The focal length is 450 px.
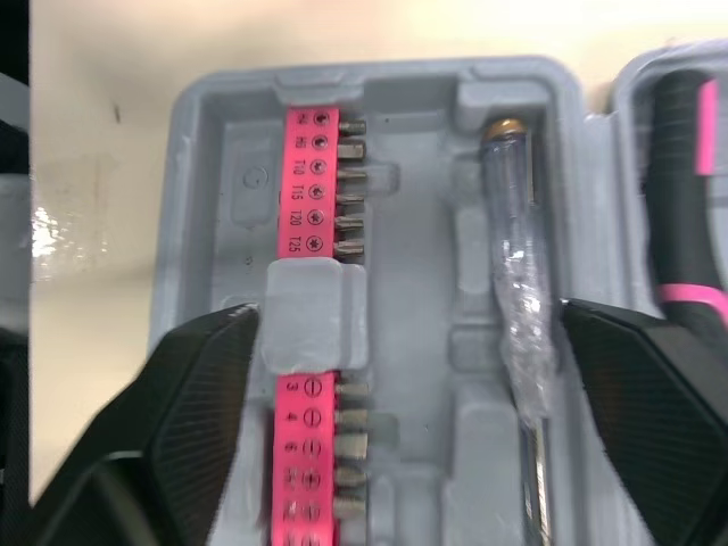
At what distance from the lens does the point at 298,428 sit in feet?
0.388

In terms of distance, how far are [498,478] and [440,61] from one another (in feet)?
0.382

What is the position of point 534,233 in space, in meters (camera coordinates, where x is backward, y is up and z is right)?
(-0.124, 0.011, 0.046)

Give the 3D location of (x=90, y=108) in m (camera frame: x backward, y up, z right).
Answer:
(-0.166, 0.062, -0.104)

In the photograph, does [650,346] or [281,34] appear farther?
[281,34]

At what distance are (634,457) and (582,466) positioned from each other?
4.0cm

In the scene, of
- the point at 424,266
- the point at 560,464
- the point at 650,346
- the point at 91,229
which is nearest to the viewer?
the point at 650,346

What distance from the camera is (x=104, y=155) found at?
0.531 ft

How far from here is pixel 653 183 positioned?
0.119 metres

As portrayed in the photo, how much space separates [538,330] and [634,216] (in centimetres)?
4.0

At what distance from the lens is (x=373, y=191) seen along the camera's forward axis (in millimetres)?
138

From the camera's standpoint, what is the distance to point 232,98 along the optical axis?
0.461 feet

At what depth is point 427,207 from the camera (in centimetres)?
13.5

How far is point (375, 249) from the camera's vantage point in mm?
134

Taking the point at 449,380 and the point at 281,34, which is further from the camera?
the point at 281,34

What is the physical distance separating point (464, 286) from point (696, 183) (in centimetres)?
6.4

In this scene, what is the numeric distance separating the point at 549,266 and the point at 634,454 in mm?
58

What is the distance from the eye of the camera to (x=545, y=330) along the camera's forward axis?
0.385 feet

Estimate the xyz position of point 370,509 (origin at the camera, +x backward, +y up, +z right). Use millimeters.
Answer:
(-117, -61, 1)

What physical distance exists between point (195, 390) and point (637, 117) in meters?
0.135

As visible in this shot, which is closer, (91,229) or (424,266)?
(424,266)

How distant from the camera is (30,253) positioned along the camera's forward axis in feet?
0.501

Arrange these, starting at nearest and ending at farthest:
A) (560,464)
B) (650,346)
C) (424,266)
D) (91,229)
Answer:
(650,346)
(560,464)
(424,266)
(91,229)
